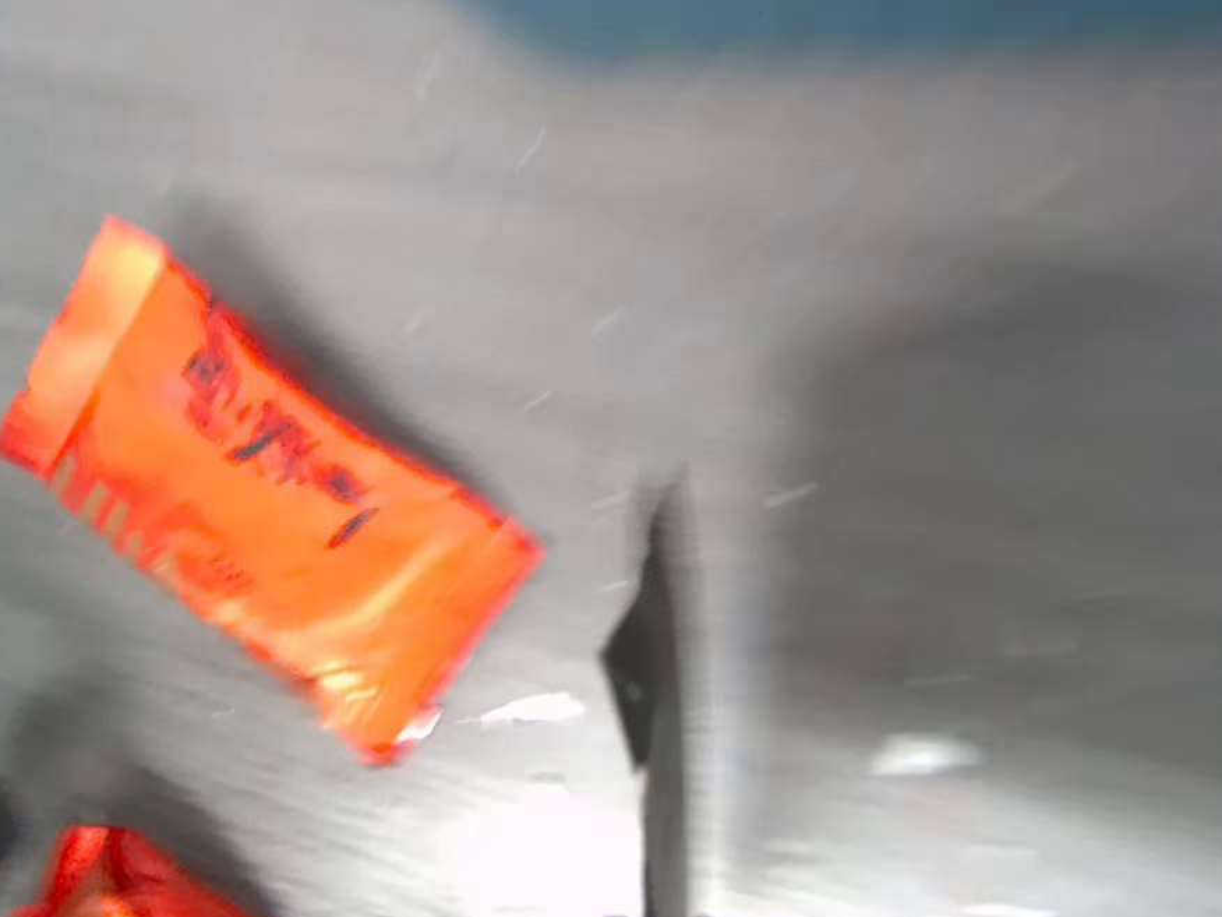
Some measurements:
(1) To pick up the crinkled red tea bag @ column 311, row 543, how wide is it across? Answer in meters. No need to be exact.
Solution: 0.04 meters
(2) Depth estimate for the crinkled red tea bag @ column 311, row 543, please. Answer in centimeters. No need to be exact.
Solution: Maybe 18 centimeters.
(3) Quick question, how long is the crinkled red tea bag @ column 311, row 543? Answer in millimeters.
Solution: Around 110 millimeters, longest side.
